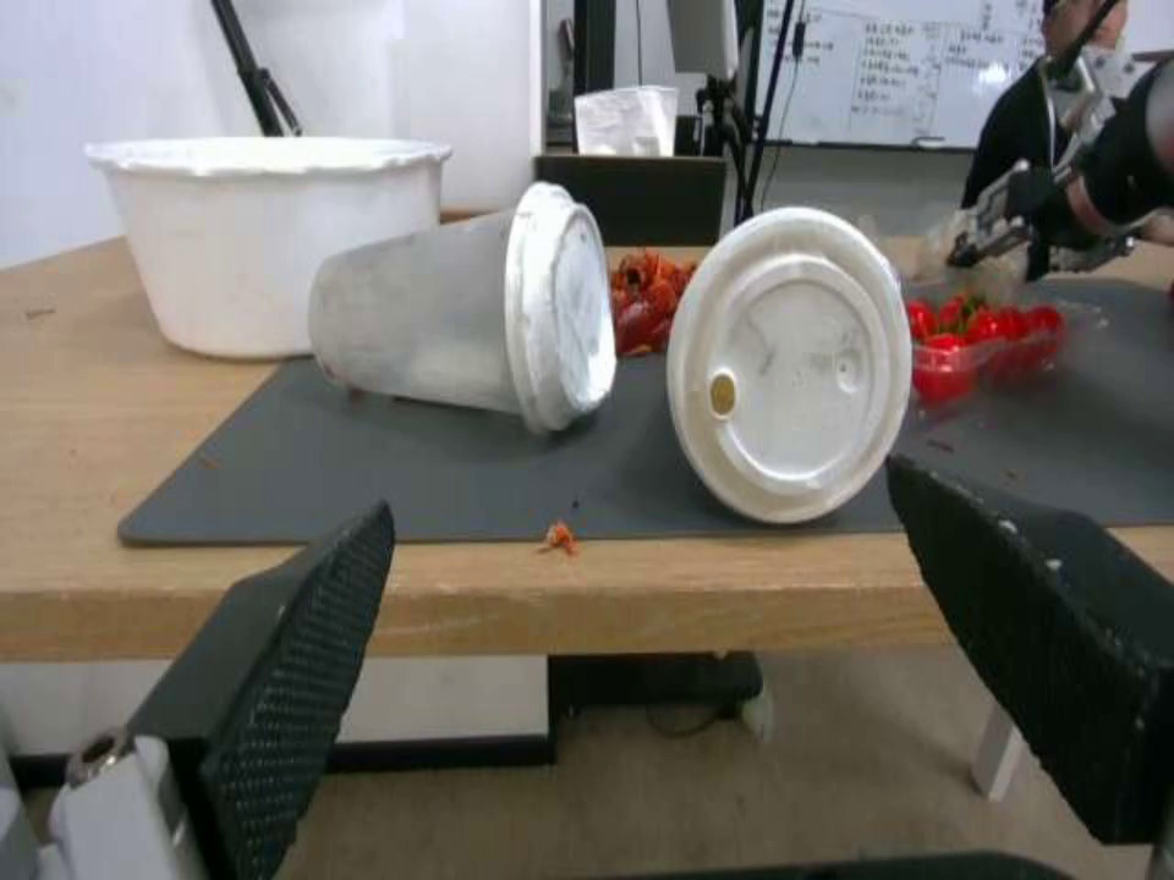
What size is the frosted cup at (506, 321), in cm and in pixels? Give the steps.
True span ≈ 15.3 cm
Edges: (338, 382), (608, 285)
Span in pixels = √((608 - 338)² + (382 - 285)²) = 287 px
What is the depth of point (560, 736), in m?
1.168
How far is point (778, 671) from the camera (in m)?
1.306
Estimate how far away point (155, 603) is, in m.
0.214
